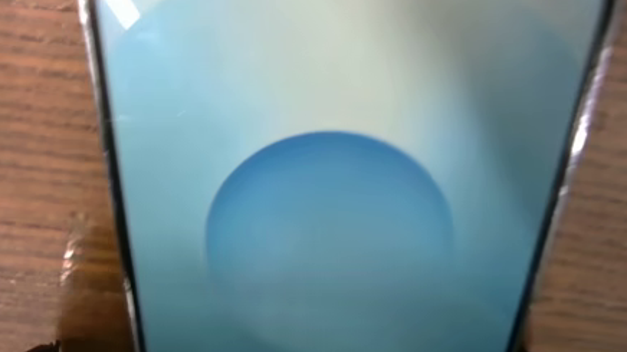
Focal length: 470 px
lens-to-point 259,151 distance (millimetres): 70
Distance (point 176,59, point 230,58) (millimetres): 8
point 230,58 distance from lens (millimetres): 65
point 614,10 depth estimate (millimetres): 72
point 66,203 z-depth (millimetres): 82
